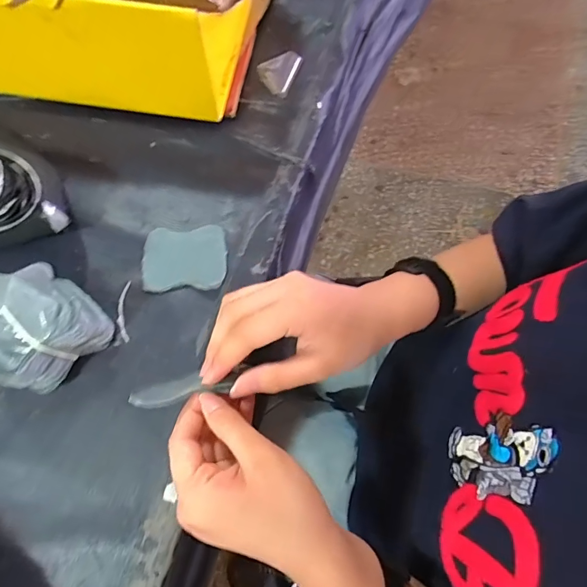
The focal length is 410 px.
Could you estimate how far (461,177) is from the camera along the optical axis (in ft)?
4.198

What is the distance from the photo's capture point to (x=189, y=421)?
248mm

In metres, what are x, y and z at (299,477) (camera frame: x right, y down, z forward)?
(0.003, 0.108, 0.237)

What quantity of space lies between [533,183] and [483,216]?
0.207 meters

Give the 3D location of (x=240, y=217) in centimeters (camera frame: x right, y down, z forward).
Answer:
(-5.2, -7.6, 40.6)

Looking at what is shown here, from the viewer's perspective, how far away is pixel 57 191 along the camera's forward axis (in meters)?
0.404

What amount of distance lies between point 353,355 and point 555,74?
159.1 centimetres

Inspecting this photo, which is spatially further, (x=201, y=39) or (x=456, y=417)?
(x=201, y=39)

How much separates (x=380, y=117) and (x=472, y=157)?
0.324 metres

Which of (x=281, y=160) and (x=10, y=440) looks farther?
(x=281, y=160)

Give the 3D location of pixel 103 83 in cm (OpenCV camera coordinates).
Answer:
(-18.5, -20.4, 39.5)

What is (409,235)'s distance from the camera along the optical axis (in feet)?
3.966

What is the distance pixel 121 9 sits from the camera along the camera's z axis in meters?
0.323

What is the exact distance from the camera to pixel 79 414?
0.349m

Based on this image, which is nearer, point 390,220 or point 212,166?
point 212,166

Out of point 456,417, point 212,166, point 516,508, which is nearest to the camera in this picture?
point 516,508

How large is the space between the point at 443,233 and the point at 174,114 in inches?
38.58

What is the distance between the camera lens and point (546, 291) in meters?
0.260

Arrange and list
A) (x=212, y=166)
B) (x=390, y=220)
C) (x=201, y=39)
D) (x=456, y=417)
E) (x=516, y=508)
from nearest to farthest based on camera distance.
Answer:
1. (x=516, y=508)
2. (x=456, y=417)
3. (x=201, y=39)
4. (x=212, y=166)
5. (x=390, y=220)

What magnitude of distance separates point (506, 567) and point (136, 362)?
30.9cm

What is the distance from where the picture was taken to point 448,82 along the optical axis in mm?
1374

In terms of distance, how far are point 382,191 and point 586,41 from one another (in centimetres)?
92.1

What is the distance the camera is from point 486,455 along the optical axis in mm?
257
